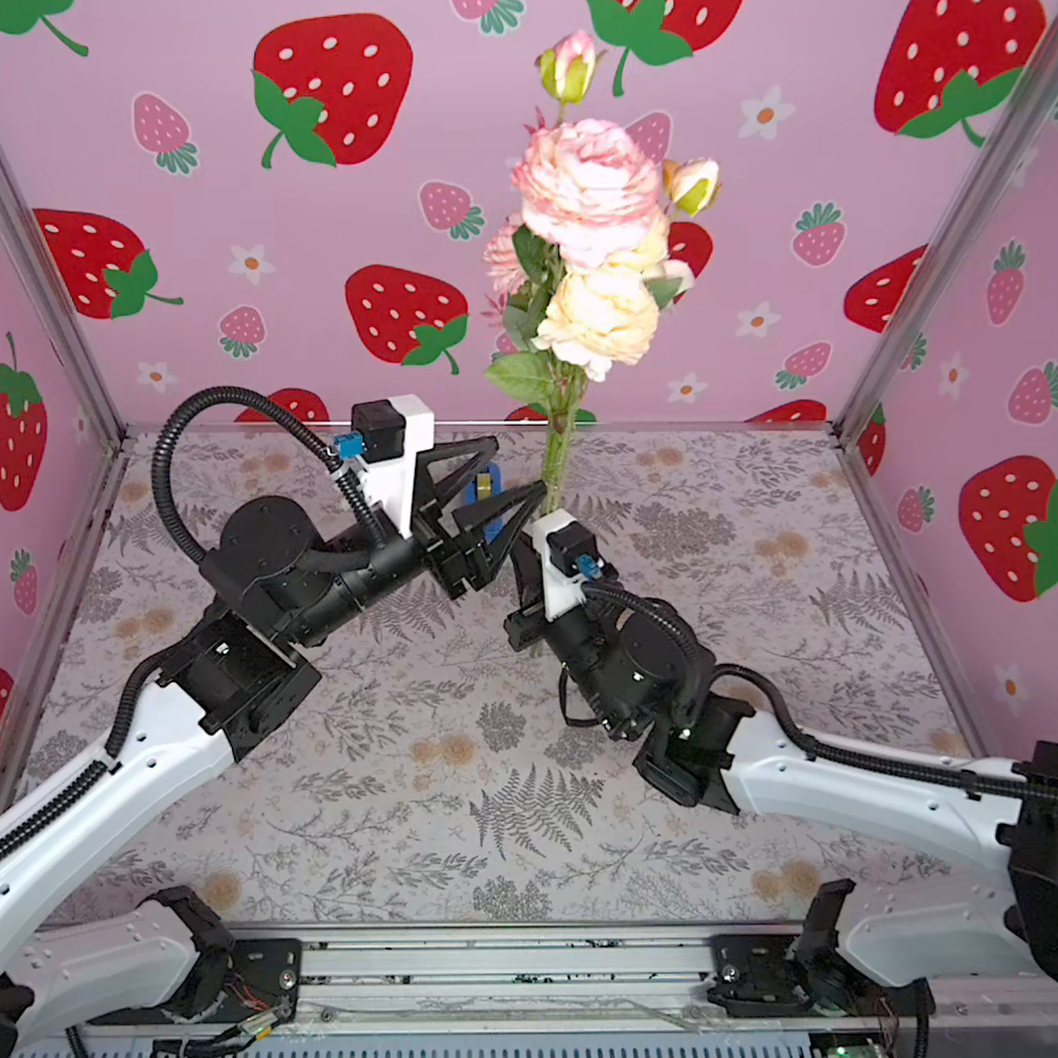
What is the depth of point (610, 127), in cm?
40.6
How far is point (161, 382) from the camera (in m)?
1.20
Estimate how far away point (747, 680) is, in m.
0.63
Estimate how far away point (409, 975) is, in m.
0.77
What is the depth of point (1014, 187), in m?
0.92
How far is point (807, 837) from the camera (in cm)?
84.2
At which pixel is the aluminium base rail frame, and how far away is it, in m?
(267, 1007), 0.718 m
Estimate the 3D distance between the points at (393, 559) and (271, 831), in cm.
47.4
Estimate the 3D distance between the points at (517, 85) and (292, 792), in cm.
83.8
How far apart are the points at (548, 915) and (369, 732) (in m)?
0.28
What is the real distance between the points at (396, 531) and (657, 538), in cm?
66.2
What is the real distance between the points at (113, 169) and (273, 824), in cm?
79.5
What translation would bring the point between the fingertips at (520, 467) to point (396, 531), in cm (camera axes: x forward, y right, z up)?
-4.0, -9.0, -4.6
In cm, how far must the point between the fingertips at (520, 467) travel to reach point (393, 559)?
12.0
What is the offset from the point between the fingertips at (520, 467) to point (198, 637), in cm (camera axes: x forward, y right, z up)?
-5.5, -22.2, -11.6
